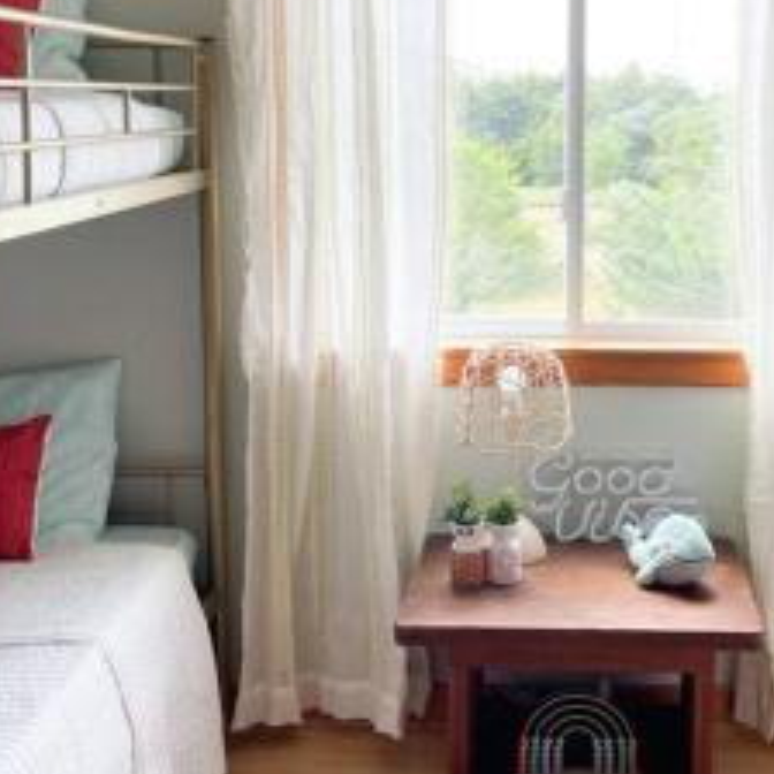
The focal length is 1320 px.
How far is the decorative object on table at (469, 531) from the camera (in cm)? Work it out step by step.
Edge pixels: (462, 483), (470, 590)
Real span ≈ 22.7 cm
Span in pixels = sqrt((470 - 462)^2 + (590 - 483)^2) = 107 px
Distance = focal length * real span / span in pixels = 1320 * 22.7 / 107 = 280.0 cm
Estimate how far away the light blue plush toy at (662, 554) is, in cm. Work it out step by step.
Edge pixels: (623, 548), (715, 548)
Real span ≈ 19.3 cm
Span in pixels = 715 - 623 = 92 px
Distance = focal length * real span / span in pixels = 1320 * 19.3 / 92 = 276.9 cm
